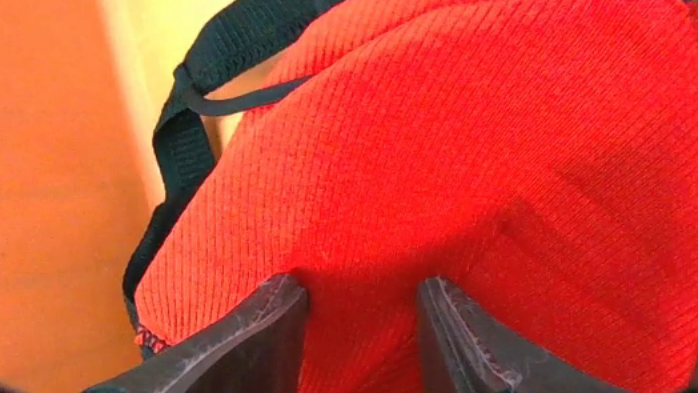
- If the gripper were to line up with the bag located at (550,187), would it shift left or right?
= right
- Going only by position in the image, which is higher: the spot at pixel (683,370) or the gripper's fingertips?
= the gripper's fingertips
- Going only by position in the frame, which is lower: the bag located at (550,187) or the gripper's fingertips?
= the gripper's fingertips
